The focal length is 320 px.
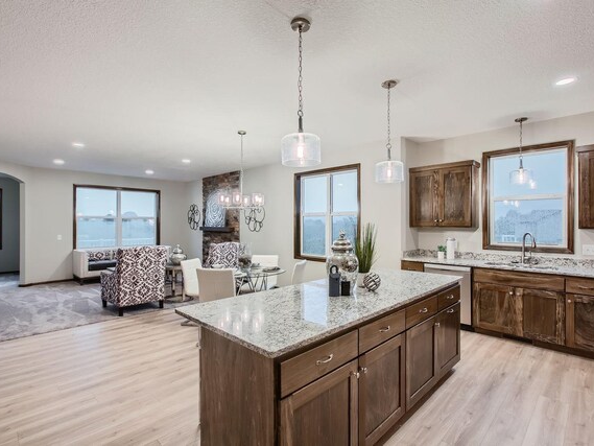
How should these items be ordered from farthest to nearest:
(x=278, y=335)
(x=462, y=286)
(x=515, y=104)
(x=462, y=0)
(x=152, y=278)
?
(x=152, y=278) → (x=462, y=286) → (x=515, y=104) → (x=462, y=0) → (x=278, y=335)

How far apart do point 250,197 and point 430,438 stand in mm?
3938

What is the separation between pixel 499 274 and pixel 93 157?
701 centimetres

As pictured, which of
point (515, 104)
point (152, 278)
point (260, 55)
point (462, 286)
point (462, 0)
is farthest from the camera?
point (152, 278)

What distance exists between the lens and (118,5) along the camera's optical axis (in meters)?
1.89

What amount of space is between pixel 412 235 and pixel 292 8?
3.80m

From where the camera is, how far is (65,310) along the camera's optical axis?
206 inches

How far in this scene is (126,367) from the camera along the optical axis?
323 cm

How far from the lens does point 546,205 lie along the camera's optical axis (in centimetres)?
396

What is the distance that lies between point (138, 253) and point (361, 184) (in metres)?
3.70

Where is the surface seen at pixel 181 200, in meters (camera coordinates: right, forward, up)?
(-3.51, 9.79, 0.70)

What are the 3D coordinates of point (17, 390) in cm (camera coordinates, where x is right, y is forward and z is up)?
(-240, 282, -144)

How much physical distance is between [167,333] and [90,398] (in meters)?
1.50

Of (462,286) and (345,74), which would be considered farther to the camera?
(462,286)

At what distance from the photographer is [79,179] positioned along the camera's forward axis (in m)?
8.02

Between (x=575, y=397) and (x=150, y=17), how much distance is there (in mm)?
4202

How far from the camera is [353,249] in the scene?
254cm

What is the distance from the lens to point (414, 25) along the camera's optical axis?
6.66 feet

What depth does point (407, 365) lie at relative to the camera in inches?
85.9

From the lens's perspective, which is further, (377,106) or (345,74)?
(377,106)

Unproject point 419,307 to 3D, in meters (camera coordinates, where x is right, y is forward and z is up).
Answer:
(0.90, 2.32, -0.62)

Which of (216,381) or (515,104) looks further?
(515,104)

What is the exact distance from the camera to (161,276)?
5359 millimetres
